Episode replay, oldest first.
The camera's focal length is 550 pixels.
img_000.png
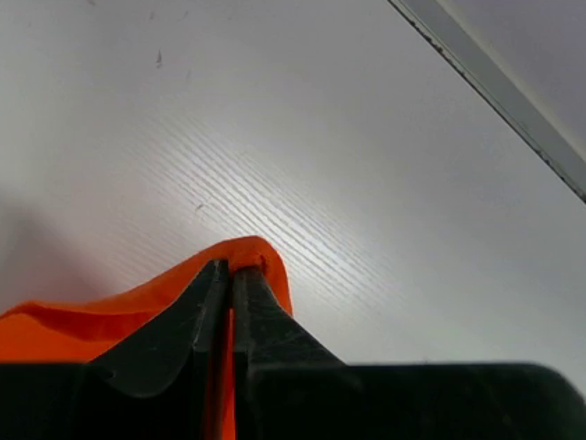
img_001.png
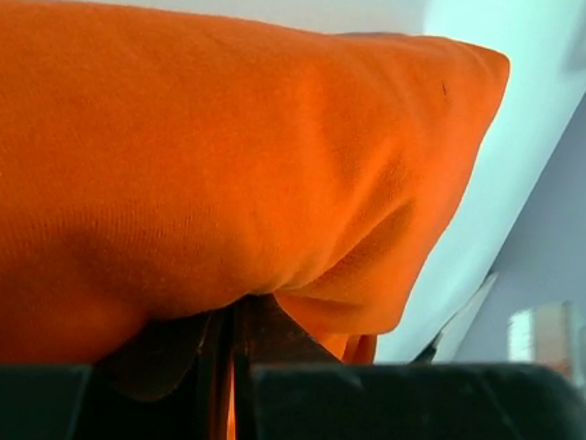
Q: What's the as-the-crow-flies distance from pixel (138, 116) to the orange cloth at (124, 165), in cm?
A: approximately 0.8cm
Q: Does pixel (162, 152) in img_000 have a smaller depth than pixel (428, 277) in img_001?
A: yes
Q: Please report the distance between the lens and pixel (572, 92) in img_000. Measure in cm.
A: approximately 45.2cm
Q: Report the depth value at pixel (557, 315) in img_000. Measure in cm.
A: approximately 49.7cm
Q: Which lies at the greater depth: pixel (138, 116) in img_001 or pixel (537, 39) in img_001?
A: pixel (537, 39) in img_001
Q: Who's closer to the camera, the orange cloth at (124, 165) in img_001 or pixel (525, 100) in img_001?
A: the orange cloth at (124, 165) in img_001
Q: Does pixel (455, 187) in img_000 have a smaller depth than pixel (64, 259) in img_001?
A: no
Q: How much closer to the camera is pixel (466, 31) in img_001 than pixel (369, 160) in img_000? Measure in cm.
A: 16.5cm
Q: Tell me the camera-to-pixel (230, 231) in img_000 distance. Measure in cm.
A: approximately 35.4cm
